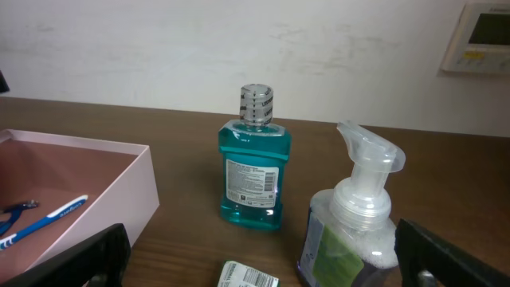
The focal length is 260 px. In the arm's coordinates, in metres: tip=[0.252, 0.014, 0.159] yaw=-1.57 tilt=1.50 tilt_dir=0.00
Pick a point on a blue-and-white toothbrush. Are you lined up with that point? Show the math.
Blue-and-white toothbrush: pixel (72, 206)
Going straight down, the gripper lands: below the picture
Error right in the picture ≈ -0.226 m
Error up in the picture ≈ 0.182 m
Picture right, in the arm's axes = (cos(yaw), sin(yaw)) = (cos(-1.57), sin(-1.57)) = (0.001, -1.000)
Picture up, in the arm's axes = (-sin(yaw), cos(yaw)) = (1.000, 0.001)
Move = error right × picture right + error up × picture up = -0.226 × (0.001, -1.000) + 0.182 × (1.000, 0.001) = (0.182, 0.226) m
Goal = tip + move = (0.252, 0.014) + (0.182, 0.226) = (0.434, 0.240) m
Length of the move = √(0.182² + 0.226²) = 0.290 m
Lined up (within 0.02 m)? 0.290 ≥ 0.02, so no
